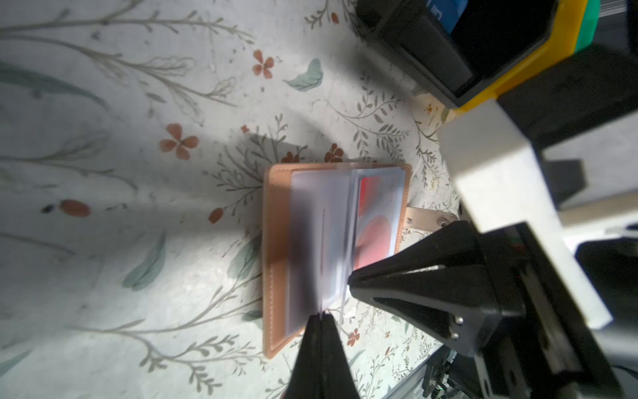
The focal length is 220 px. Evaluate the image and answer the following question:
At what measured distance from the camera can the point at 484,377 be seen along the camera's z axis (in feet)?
0.37

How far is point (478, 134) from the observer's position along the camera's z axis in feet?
0.22

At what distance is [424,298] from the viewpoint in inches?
4.29

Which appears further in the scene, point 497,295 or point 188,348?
point 188,348

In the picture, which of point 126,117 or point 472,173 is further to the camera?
point 126,117

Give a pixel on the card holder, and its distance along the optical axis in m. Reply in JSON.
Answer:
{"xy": [272, 242], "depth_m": 0.120}

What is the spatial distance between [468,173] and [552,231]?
3.1 cm

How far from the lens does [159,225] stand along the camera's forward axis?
0.324ft

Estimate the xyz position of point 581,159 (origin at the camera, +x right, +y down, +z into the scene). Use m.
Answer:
(0.061, -0.009, 0.052)

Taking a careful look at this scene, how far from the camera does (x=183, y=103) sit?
95 mm

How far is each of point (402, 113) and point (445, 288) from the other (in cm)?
14.1

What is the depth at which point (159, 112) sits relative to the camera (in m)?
0.09

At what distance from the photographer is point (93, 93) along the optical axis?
79mm

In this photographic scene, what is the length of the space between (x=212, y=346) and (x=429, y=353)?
0.38 meters

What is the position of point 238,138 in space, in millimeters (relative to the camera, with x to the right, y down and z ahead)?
(-40, -29, 112)

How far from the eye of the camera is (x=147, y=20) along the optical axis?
83 mm

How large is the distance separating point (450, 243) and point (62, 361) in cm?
17.8
